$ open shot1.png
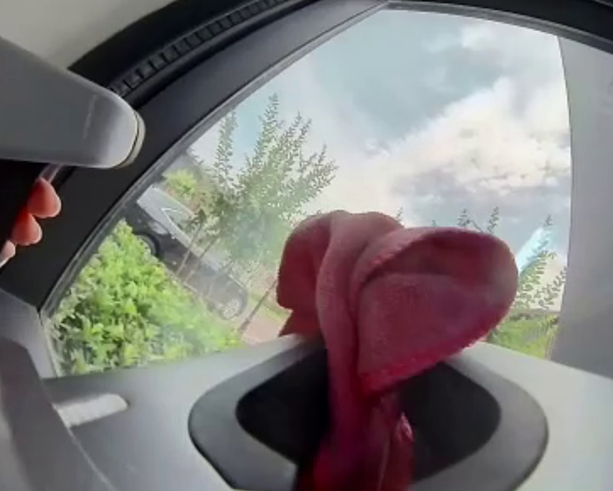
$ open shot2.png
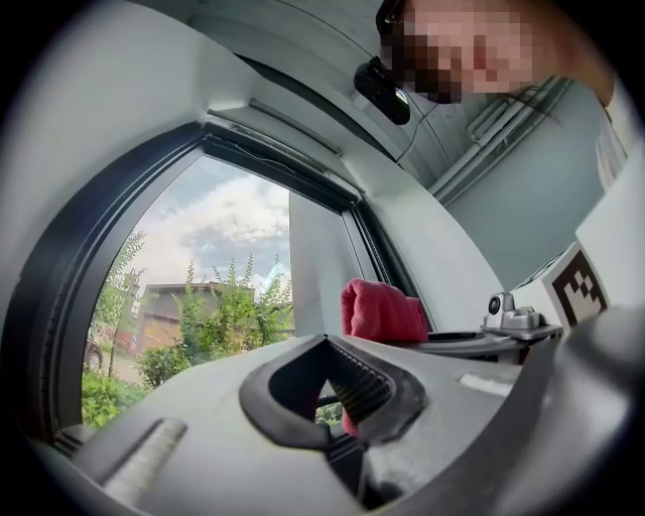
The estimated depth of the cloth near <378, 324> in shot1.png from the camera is 8.2 cm.
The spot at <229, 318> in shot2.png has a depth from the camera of 187.0 cm.
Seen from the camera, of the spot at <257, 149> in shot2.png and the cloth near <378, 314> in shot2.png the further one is the spot at <257, 149> in shot2.png.
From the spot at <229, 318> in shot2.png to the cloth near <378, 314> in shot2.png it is 238.3 cm.
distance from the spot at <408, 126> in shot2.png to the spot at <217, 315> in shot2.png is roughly 327.6 cm
